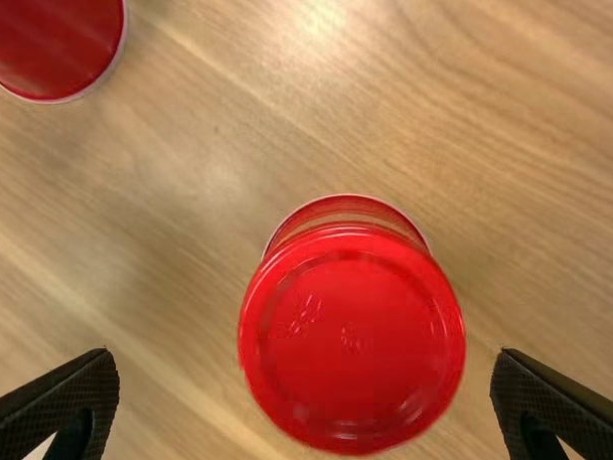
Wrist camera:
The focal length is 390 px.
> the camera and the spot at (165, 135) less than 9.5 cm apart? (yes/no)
no
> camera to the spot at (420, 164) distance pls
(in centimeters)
approx. 21.2 cm
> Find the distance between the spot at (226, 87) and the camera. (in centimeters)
approx. 22.1 cm
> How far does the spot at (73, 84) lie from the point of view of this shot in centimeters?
approx. 22.1 cm
